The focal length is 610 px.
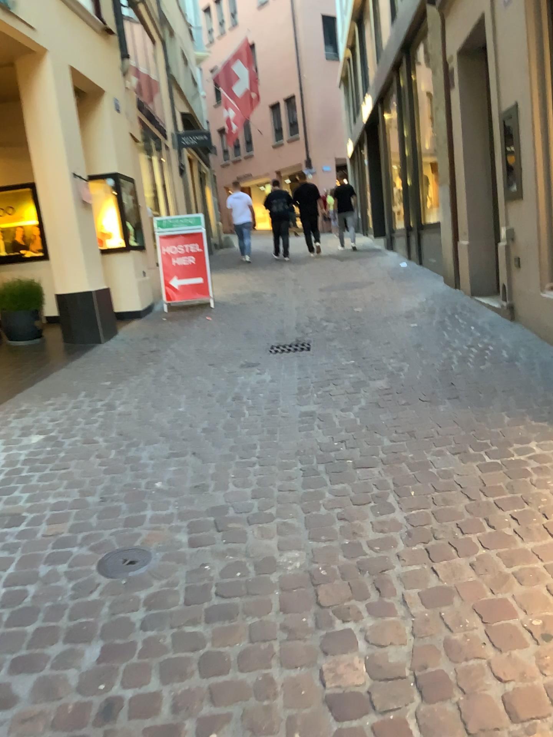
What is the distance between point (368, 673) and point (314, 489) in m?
1.07

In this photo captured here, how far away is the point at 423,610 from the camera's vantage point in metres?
1.74

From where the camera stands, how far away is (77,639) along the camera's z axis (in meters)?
1.78

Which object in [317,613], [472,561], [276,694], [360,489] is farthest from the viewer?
[360,489]

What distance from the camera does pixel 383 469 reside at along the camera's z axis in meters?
2.68

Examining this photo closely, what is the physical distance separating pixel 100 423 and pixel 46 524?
1.22 metres

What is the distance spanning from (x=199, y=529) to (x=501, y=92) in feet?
12.3

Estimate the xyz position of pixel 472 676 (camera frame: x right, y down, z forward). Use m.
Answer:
(0.48, 0.77, 1.50)

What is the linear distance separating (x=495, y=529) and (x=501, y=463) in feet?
1.68

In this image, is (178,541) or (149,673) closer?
(149,673)

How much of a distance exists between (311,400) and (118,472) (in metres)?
1.28

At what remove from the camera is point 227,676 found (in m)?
1.60

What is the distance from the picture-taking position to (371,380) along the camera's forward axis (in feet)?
12.9

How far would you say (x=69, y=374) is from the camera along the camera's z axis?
4871 millimetres

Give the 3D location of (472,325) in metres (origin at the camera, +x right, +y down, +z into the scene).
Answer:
(1.59, -0.28, 4.96)

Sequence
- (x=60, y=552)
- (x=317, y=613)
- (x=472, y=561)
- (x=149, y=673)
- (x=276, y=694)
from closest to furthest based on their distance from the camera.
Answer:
(x=276, y=694), (x=149, y=673), (x=317, y=613), (x=472, y=561), (x=60, y=552)

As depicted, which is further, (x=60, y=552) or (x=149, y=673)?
(x=60, y=552)

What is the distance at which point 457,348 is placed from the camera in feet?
14.3

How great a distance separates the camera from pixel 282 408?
143 inches

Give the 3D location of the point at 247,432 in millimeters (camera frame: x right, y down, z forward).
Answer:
(-150, 389, 3334)

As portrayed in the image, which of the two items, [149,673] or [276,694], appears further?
[149,673]

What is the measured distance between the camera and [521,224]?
439 cm

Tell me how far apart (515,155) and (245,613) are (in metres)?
3.75
